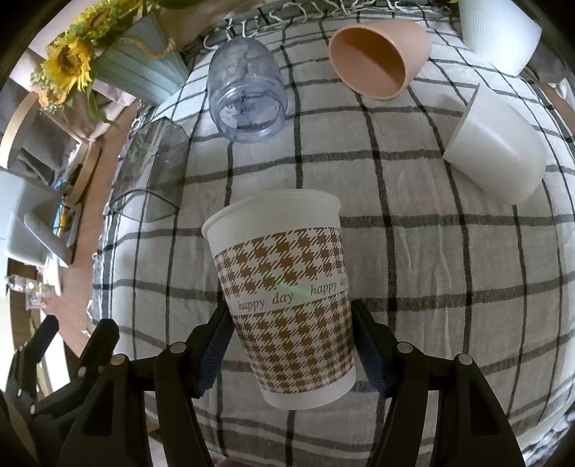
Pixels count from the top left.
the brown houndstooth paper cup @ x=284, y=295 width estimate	5.3cm
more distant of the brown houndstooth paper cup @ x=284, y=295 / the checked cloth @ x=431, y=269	the checked cloth
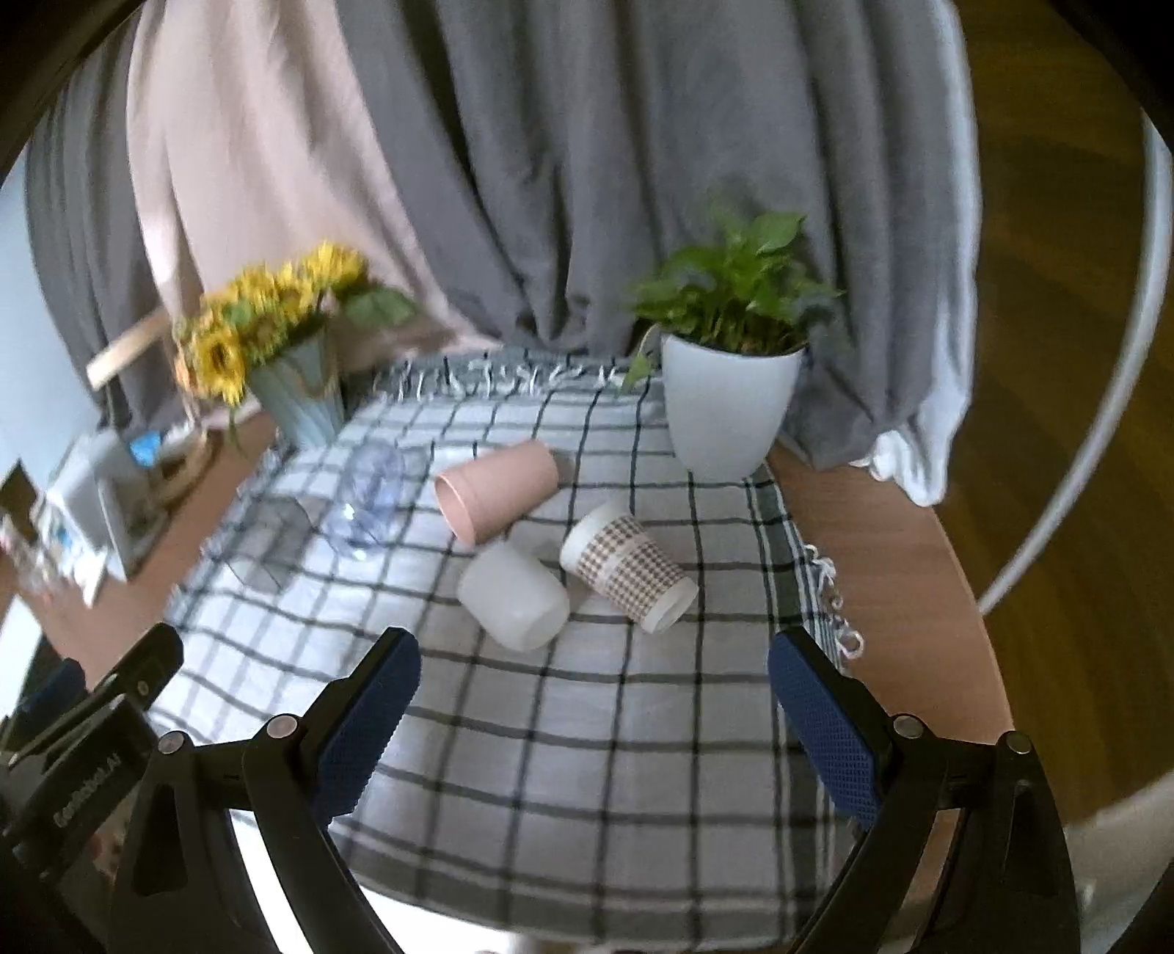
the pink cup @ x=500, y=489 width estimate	6.7cm
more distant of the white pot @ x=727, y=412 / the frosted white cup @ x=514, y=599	the white pot
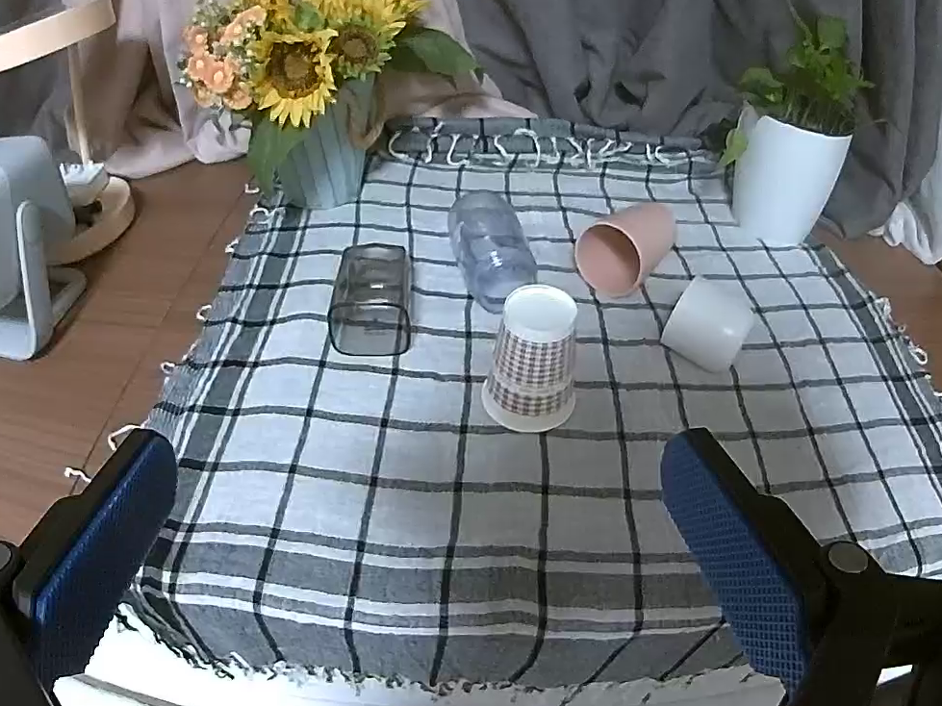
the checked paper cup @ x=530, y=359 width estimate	5.7cm
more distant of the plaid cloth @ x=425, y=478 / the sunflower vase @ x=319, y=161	the sunflower vase
